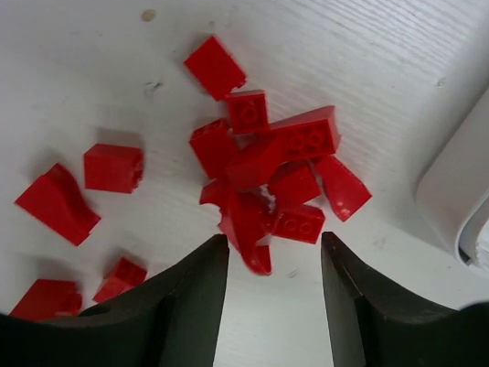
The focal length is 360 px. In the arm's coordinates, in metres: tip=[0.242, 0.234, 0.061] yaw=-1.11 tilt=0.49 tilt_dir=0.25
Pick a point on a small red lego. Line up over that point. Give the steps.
Small red lego: pixel (52, 199)
Where the gripper would land: (270, 214)
Error right in the image ≈ -0.094 m
Error up in the image ≈ 0.015 m
Image right, in the arm's axes = (cos(yaw), sin(yaw)) = (cos(-1.11), sin(-1.11)) = (0.445, -0.896)
Image up, in the arm's axes = (-sin(yaw), cos(yaw)) = (0.896, 0.445)
Move = error right × image right + error up × image up = -0.094 × (0.445, -0.896) + 0.015 × (0.896, 0.445) = (-0.028, 0.091) m
Target = tip + move = (0.242, 0.234) + (-0.028, 0.091) = (0.214, 0.325) m
Distance to move = √((-0.028)² + 0.091²) = 0.095 m
Lined up before moving (within 0.02 m)? 0.095 ≥ 0.02, so no
